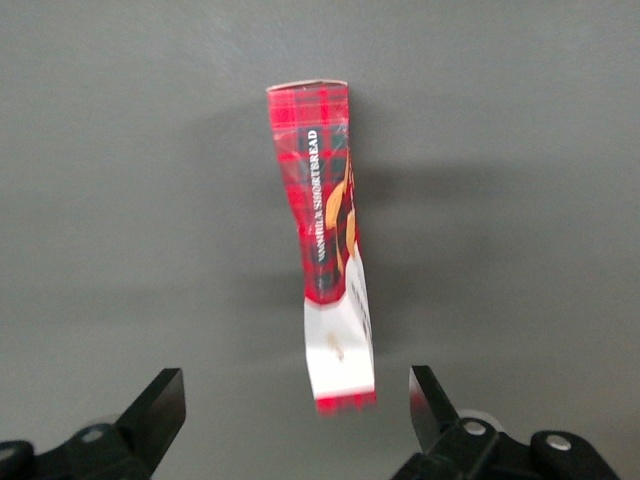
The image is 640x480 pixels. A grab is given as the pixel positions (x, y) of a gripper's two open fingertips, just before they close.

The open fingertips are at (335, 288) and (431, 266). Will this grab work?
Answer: No

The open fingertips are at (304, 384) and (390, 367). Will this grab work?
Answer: No

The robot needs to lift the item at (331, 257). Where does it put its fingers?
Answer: [[287, 258], [359, 250]]

